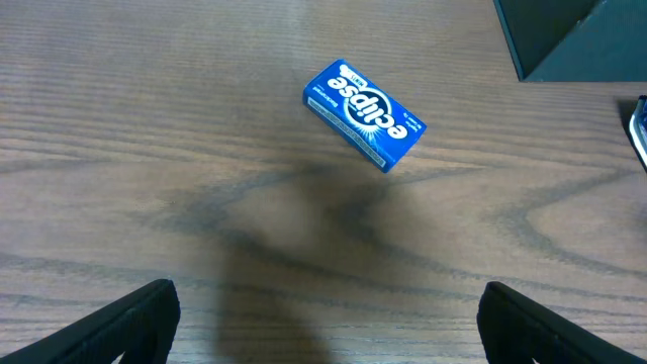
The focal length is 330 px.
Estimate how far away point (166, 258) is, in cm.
19.1
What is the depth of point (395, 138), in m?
0.20
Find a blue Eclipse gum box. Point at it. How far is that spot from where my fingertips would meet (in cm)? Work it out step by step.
Where the fingertips would meet: pixel (322, 299), depth: about 9.5 cm
Blue Eclipse gum box: pixel (380, 127), depth: about 20.6 cm
Forward = object depth - fingertip depth = 20.6 - 9.5 = 11.1 cm
Right of the fingertips: about 3.5 cm
Down from the fingertips: about -6.8 cm
Total distance = sqrt(forward^2 + right^2 + down^2) = sqrt(11.1^2 + 3.5^2 + (-6.8)^2) = 13.5 cm
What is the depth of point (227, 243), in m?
0.20
